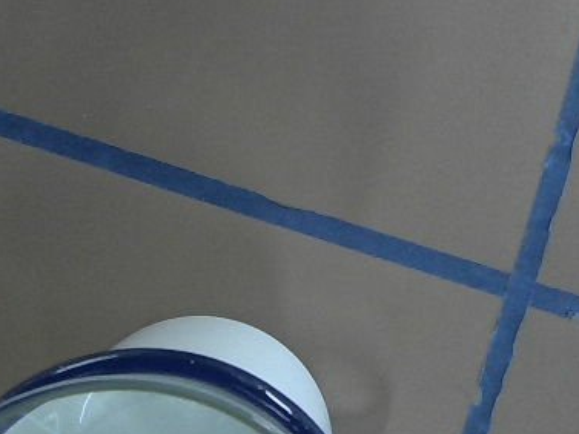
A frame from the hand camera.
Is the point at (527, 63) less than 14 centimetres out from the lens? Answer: No.
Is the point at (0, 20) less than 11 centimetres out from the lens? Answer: No.
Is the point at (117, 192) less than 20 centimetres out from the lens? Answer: No.
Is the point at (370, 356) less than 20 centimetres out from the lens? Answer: No.
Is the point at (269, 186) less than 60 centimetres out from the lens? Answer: Yes.
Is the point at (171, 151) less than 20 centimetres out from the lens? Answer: No.
